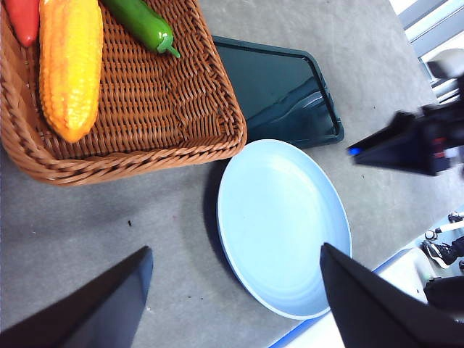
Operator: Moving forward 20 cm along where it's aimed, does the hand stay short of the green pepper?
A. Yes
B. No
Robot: A
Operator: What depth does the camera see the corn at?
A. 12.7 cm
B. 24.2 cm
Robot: B
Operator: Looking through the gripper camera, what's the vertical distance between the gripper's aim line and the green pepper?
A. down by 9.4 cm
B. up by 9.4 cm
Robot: B
